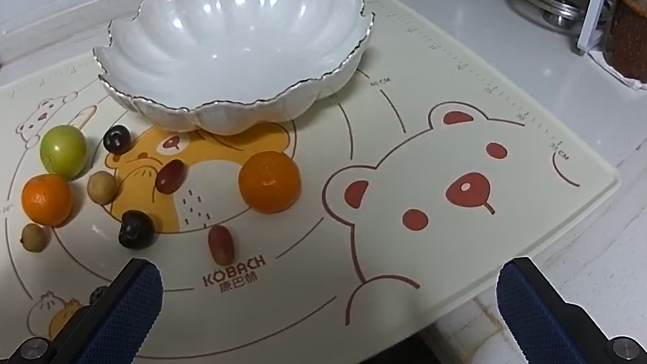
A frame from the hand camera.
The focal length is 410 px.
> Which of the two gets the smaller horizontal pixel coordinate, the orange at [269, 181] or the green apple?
the green apple
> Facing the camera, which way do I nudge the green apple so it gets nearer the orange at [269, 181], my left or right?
left
